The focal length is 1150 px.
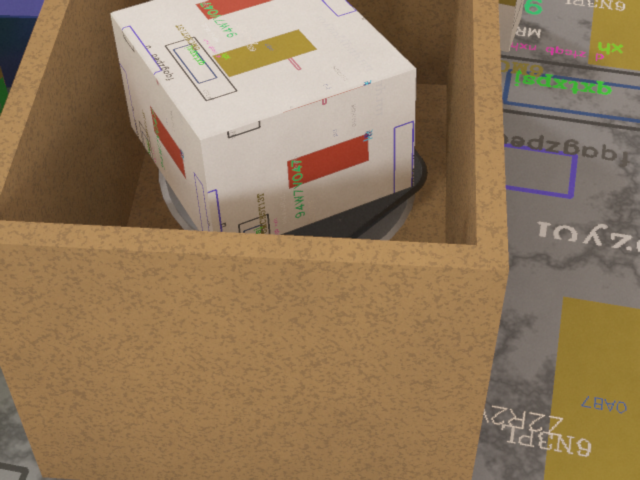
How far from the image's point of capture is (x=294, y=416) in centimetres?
48.9

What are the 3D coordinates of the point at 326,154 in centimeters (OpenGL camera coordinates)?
(0.3, 3.4, -46.1)

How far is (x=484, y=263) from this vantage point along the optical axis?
0.409 m

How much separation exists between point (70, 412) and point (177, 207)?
112 millimetres

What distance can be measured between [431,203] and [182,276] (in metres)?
0.261

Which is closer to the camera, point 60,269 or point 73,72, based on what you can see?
point 60,269

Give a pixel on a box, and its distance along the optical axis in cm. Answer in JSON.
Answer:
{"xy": [267, 108], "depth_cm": 43.9}

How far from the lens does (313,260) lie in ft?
1.348

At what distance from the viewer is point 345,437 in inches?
19.63

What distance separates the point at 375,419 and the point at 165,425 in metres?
0.092

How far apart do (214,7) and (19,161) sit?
4.23 inches

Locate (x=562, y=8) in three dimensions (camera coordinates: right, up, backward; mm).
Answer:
(163, 156, -777)

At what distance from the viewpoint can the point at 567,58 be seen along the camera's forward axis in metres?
0.743

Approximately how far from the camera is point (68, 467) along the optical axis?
0.537 meters

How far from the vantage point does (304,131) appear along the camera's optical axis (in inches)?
17.65

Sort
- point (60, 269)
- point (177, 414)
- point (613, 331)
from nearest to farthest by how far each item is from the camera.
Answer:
point (60, 269)
point (177, 414)
point (613, 331)

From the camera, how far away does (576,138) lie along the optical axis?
694mm

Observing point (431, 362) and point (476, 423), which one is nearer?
point (431, 362)
